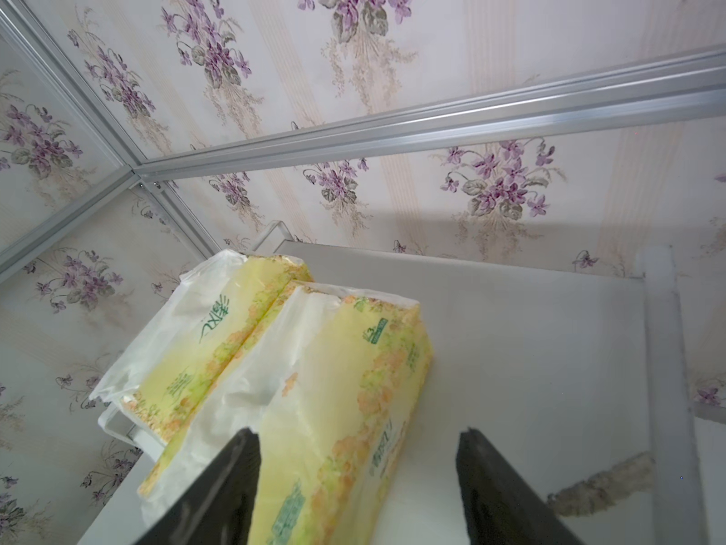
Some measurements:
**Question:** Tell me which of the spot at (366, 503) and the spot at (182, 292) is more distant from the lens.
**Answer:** The spot at (182, 292)

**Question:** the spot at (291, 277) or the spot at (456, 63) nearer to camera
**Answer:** The spot at (291, 277)

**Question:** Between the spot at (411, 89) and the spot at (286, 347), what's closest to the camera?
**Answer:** The spot at (286, 347)

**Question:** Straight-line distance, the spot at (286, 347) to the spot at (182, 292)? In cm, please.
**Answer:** Approx. 11.3 cm

